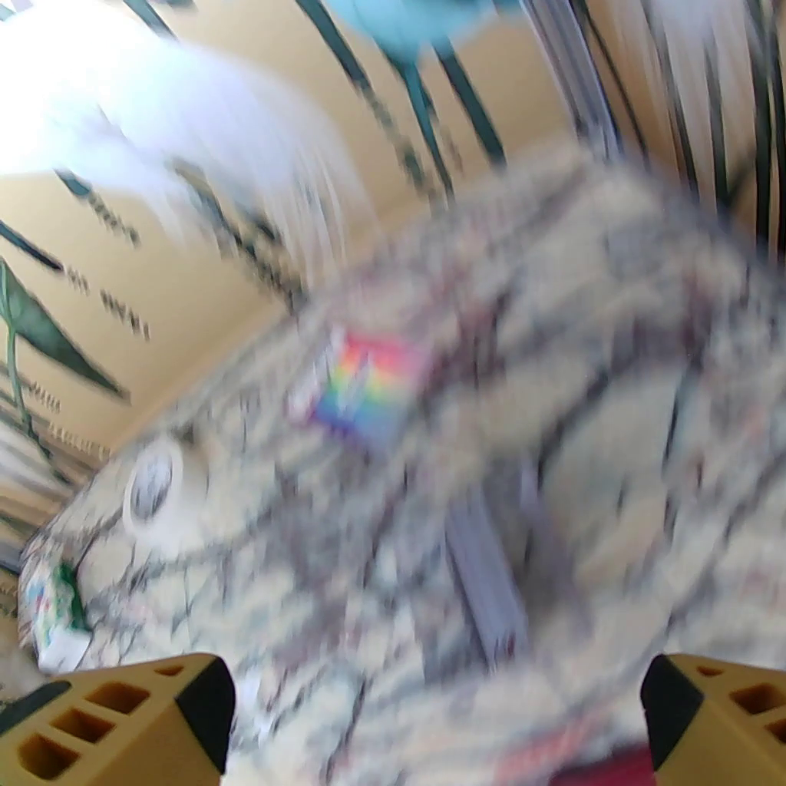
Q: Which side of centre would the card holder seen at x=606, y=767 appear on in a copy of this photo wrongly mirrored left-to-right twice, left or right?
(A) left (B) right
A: B
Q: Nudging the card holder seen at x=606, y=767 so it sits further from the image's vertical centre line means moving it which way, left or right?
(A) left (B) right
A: B
